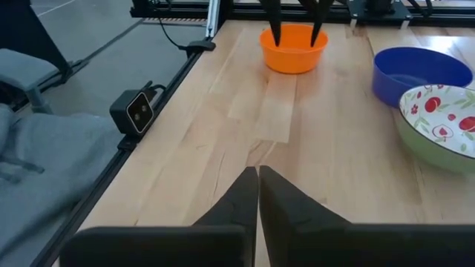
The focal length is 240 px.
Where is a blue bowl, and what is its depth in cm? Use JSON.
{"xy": [410, 67], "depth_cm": 38.3}
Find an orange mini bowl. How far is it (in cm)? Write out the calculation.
Location: (292, 58)
Opposite edges: (263, 48), (323, 48)
Apparent span = 323 - 263 = 60 px
True span ≈ 9.8 cm
Distance = focal length · true span / apparent span = 240 · 9.8 / 60 = 39.2 cm
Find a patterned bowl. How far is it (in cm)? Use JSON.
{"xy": [436, 118], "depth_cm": 29.6}
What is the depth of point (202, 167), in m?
0.29
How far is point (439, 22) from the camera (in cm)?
52.4
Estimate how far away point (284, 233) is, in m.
0.07
